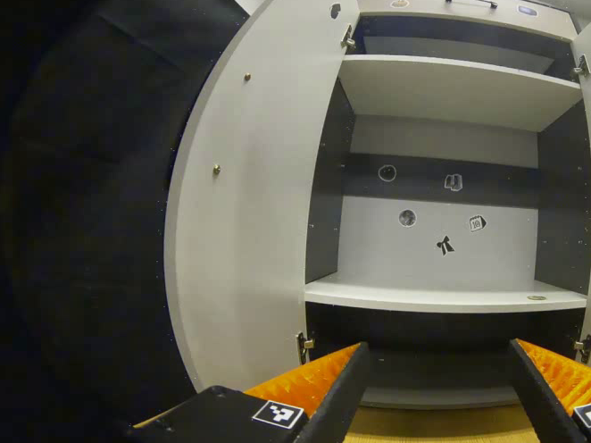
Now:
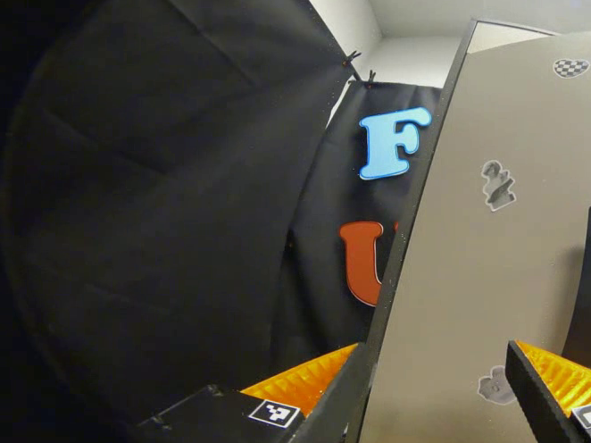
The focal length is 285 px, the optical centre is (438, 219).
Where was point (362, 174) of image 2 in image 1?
hidden
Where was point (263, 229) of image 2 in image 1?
hidden
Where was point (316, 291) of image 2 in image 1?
hidden
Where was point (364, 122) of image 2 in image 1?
hidden
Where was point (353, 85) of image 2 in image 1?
hidden
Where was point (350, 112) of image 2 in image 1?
hidden
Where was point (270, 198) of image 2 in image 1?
hidden
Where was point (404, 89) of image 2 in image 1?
hidden
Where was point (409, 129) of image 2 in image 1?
hidden
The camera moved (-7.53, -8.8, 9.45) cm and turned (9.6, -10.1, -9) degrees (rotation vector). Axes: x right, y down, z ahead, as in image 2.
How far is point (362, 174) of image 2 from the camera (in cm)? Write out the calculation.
In image 1: hidden, so can't triangulate
Estimated depth ≈ 91.5 cm
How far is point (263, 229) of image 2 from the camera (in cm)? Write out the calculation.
In image 1: hidden, so can't triangulate
Estimated depth ≈ 70.8 cm
